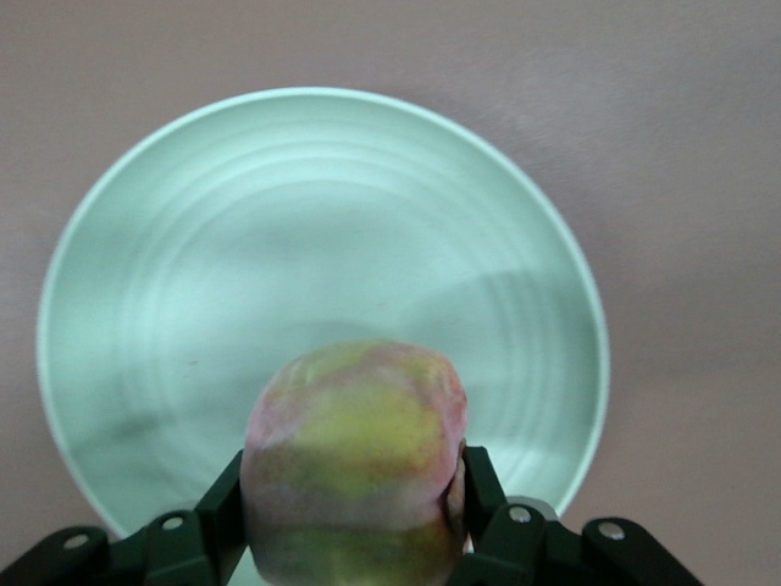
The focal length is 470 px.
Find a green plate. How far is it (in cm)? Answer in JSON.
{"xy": [184, 244], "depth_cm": 19.9}
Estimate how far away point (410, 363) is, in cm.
13.1
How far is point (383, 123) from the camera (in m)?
0.180
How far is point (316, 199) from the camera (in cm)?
19.6
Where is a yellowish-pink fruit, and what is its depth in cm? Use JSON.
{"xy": [354, 477], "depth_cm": 11.2}
